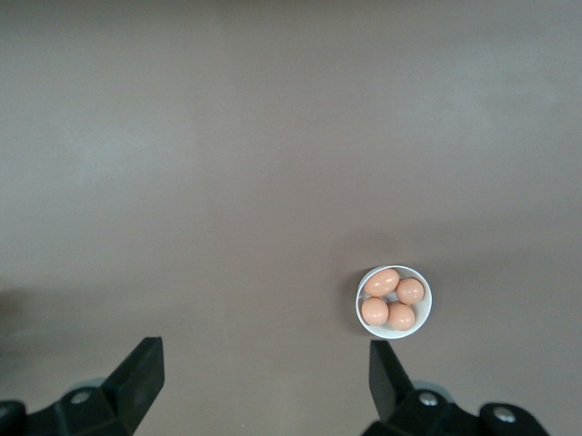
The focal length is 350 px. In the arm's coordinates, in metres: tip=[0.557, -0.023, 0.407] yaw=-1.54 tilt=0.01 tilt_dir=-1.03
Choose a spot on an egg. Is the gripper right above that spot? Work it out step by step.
Egg: at (385, 281)
Spot straight below the gripper: (281, 228)
Error right in the picture ≈ 0.160 m
Error up in the picture ≈ -0.080 m
Picture right, in the arm's axes = (cos(yaw), sin(yaw)) = (cos(-1.54), sin(-1.54)) = (0.031, -1.000)
Picture up, in the arm's axes = (-sin(yaw), cos(yaw)) = (1.000, 0.031)
Move = error right · picture right + error up · picture up = 0.160 · (0.031, -1.000) + (-0.080) · (1.000, 0.031) = (-0.075, -0.162) m
New position = tip + move = (0.557, -0.023) + (-0.075, -0.162) = (0.482, -0.185) m
Distance to move = √((-0.075)² + (-0.162)²) = 0.179 m
Lined up (within 0.02 m)? 0.179 ≥ 0.02, so no
